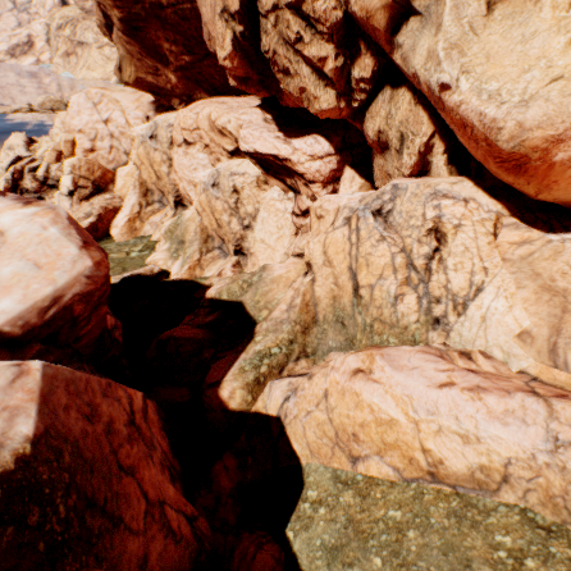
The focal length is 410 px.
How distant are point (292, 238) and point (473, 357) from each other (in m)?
14.6

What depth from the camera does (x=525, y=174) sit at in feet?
34.2

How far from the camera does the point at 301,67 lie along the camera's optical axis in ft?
52.9

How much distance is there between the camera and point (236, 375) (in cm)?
1484

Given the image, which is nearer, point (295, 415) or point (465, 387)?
point (465, 387)

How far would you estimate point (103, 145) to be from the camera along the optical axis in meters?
40.8

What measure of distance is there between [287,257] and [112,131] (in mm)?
28454

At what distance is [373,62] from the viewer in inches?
578

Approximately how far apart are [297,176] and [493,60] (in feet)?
43.5

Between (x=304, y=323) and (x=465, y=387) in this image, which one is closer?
(x=465, y=387)

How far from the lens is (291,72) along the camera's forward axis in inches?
655

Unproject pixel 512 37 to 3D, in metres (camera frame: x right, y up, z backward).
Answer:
(6.00, 6.54, -9.71)

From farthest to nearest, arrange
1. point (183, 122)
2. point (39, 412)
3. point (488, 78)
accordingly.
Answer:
point (183, 122), point (488, 78), point (39, 412)

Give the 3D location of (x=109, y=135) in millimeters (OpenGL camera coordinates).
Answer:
(-16502, 14478, -40306)

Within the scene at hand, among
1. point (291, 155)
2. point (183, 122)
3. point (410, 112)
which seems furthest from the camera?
point (183, 122)

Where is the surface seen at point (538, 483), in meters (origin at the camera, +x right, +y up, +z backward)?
(5.32, -4.13, -8.34)

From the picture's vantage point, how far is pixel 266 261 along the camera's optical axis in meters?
25.9

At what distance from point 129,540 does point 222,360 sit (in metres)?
8.34

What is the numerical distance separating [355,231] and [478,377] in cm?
671

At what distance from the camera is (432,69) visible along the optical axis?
1047cm

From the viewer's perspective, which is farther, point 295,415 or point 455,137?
point 455,137

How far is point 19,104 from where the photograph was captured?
80.4 meters

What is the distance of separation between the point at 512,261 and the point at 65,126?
42.3m
